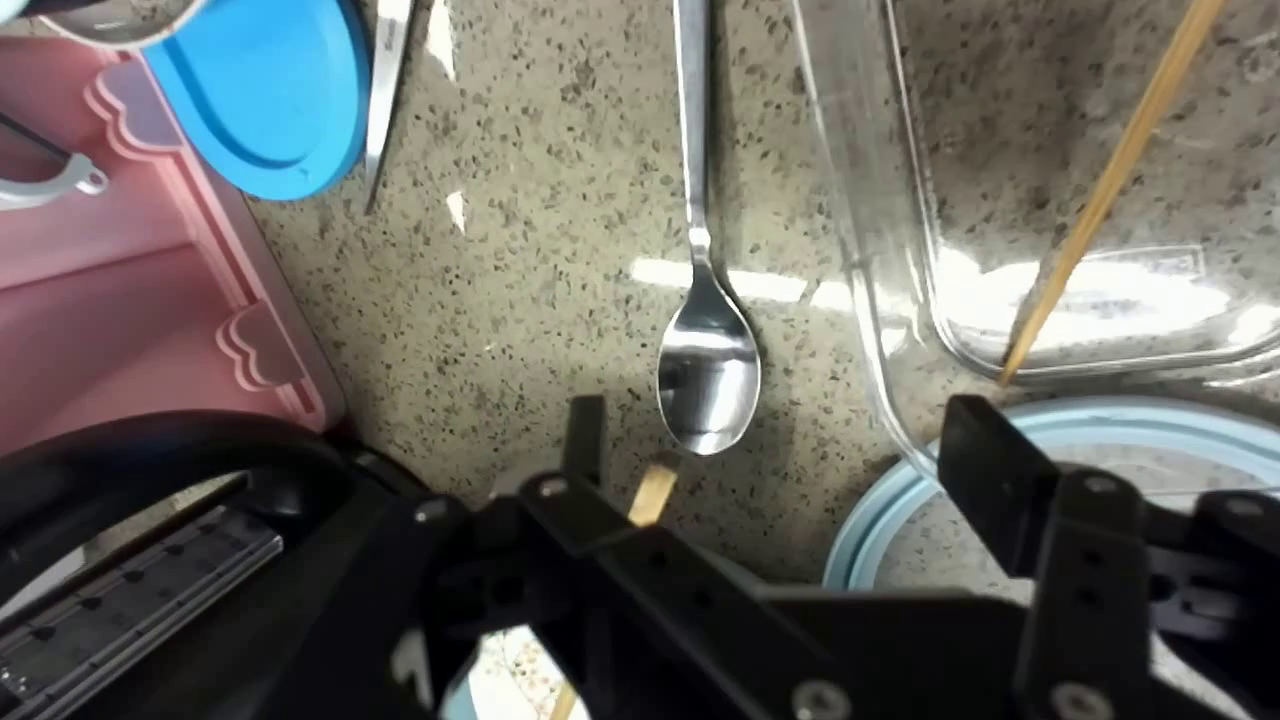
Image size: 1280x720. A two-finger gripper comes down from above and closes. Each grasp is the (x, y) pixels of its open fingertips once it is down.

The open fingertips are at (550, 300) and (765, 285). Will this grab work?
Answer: No

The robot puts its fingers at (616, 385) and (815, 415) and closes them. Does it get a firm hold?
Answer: Yes

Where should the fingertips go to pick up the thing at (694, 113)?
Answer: [[618, 344], [812, 357]]

